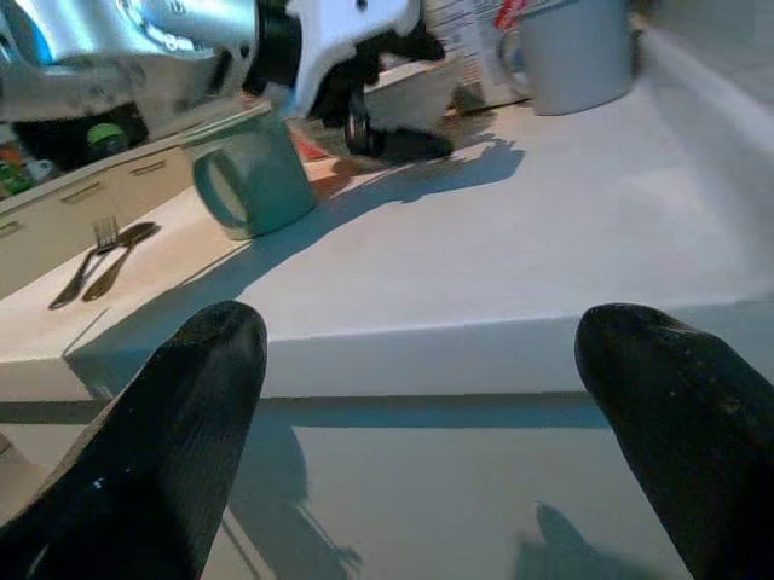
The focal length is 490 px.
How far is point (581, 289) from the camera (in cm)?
17.8
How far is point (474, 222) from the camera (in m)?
0.263
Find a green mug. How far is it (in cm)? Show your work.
Pixel: (250, 181)
Edge pixels: (226, 119), (271, 231)
Size in pixels = √((271 − 226)² + (231 − 119)²) = 121 px
Actual size ≈ 8.6 cm
Depth = focal length × actual size ÷ size in pixels = 490 × 8.6 ÷ 121 = 34.8 cm
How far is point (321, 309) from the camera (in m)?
0.238
